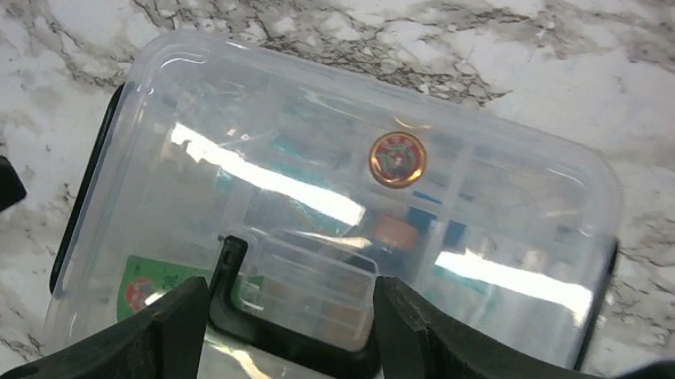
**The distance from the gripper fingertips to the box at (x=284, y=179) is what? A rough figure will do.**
Approximately 6 cm.

